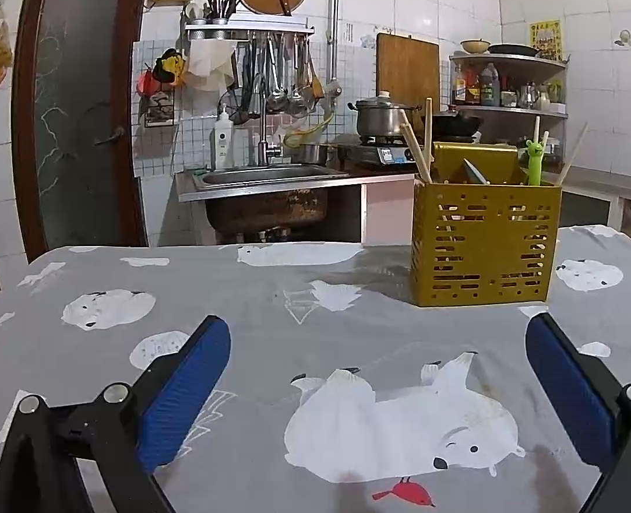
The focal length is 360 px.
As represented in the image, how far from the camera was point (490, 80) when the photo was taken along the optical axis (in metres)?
1.756

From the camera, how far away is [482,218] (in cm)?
32.3

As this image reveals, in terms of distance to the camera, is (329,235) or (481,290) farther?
(329,235)

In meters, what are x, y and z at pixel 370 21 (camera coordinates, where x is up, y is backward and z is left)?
(1.222, -1.582, -0.250)

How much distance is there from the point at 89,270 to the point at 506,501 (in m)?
0.532

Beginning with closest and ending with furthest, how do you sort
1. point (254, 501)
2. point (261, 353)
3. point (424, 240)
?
point (254, 501) → point (261, 353) → point (424, 240)

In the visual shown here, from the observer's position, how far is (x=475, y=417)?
8.09 inches

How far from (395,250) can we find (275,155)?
119.0 centimetres

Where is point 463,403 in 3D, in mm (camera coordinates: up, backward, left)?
(-105, -221, -98)

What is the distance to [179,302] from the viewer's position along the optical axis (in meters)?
0.377

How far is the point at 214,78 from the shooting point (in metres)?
1.292

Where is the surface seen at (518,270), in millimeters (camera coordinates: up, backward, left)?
(-19, -335, -211)

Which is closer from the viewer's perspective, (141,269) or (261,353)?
(261,353)

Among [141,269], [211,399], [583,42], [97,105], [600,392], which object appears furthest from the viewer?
[583,42]

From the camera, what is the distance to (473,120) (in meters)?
1.469

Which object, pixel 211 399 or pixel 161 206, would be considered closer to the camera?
pixel 211 399

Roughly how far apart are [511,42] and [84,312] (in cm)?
266.8

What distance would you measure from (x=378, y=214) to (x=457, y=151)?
0.949 m

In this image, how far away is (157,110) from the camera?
47.78 inches

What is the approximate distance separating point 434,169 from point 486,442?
0.295 m

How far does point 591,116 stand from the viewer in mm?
1510

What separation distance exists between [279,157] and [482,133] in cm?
144.6

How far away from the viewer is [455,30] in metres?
1.785
